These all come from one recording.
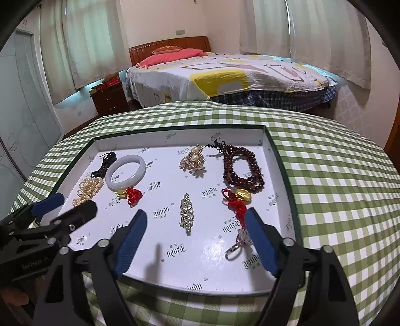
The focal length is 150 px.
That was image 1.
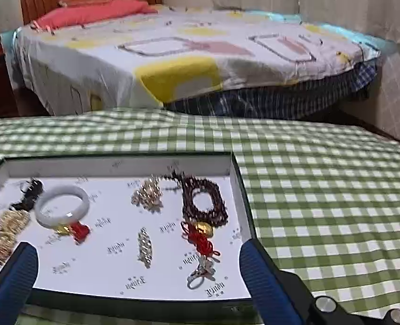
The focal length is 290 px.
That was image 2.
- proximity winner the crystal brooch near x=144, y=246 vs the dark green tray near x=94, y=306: dark green tray
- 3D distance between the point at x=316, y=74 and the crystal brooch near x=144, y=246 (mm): 962
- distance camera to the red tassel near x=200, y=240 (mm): 280
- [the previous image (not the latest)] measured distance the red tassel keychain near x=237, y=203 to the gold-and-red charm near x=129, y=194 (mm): 132
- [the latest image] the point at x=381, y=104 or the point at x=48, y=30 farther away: point at x=48, y=30
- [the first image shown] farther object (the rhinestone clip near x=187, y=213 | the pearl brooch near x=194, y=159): pearl brooch
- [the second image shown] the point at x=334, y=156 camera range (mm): 442
